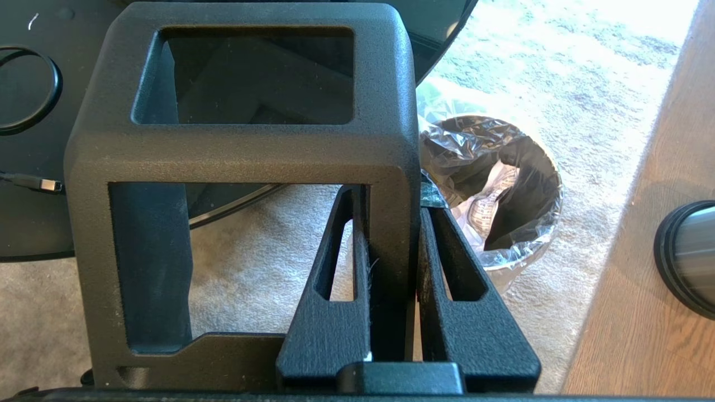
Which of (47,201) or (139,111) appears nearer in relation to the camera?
(139,111)

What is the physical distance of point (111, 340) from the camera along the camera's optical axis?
0.104m

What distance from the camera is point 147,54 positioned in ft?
0.348

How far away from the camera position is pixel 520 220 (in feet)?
1.505

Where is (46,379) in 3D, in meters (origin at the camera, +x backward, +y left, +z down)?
(-0.646, 0.571, 0.322)

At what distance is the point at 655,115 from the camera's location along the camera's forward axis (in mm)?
741

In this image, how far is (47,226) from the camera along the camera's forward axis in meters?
0.292

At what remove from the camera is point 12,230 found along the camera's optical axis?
29.2 cm

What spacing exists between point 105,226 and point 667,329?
0.865m

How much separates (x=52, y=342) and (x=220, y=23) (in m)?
0.827

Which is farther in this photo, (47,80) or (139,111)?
(47,80)

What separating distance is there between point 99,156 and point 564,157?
0.803 m

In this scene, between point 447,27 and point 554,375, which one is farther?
point 554,375

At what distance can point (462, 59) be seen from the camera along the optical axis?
31.32 inches

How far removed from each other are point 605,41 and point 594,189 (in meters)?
0.358

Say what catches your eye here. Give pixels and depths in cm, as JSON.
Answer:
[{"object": "bin", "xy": [502, 223], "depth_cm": 48.9}]

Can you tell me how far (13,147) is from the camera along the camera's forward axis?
316 mm

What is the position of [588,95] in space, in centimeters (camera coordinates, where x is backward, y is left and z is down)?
(-75.8, -49.3, -23.0)
